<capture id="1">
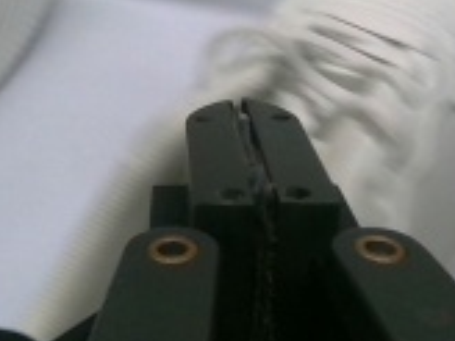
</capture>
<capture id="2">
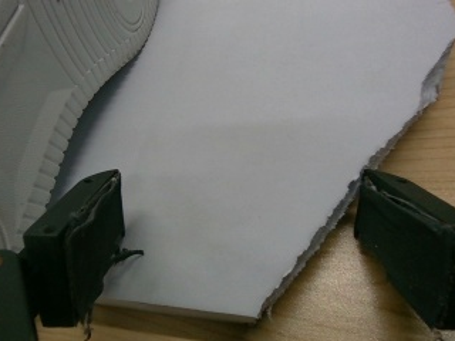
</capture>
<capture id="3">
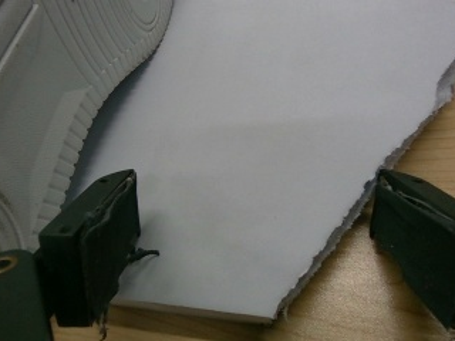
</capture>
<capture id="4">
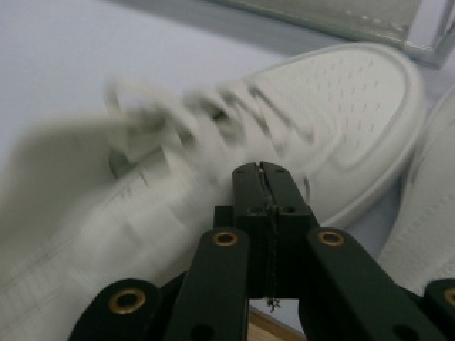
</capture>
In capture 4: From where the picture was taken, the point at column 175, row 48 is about 27 cm away.
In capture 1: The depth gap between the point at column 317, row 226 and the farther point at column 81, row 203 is 17 cm.
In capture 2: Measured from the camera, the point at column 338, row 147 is 11 cm away.
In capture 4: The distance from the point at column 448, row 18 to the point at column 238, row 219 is 29 cm.
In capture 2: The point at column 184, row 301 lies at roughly 9 cm from the camera.
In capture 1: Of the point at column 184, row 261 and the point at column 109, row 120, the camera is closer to the point at column 184, row 261.
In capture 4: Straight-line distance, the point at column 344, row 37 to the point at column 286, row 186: 23 cm.
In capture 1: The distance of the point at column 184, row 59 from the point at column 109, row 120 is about 5 cm.
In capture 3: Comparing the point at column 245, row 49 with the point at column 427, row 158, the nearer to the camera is the point at column 427, row 158.
